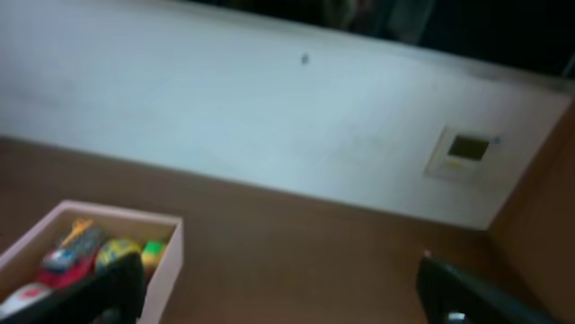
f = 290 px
is the point at (22, 117) closer than 100 cm to the camera Yep.
camera to the point at (19, 231) distance pls Approx. 50.4 cm.
please estimate depth for the point at (39, 229) Approx. 40.7 cm.
what depth is the point at (161, 94) at Approx. 66.9 cm.
Give the depth of the point at (142, 130) relative to the camera. Approx. 71.7 cm.
Relative to the camera, is the point at (63, 30) farther off than the point at (87, 249)? Yep.
If you stretched a string from the point at (87, 249) straight to the point at (161, 94), how long would it be? Approx. 37.0 cm.
